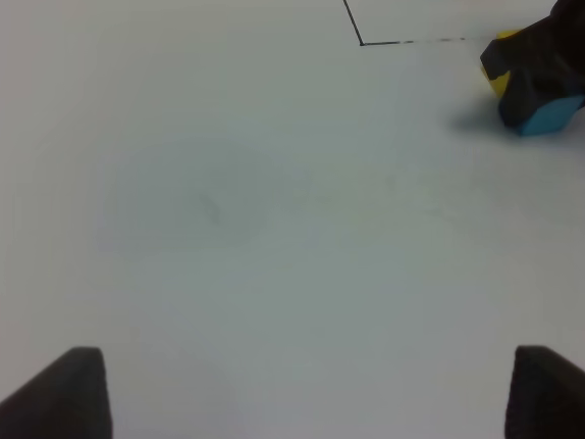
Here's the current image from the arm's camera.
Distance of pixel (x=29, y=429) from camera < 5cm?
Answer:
no
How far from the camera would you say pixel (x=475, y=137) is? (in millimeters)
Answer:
Pixel (x=475, y=137) sits about 478mm away.
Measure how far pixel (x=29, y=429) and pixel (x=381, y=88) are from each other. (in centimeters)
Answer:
Close to 44.4cm.
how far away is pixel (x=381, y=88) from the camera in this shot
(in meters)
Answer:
About 0.498m from the camera.
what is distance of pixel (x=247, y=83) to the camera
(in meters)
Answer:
Somewhere near 0.486m.
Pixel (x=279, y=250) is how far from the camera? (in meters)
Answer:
Maybe 0.399m.
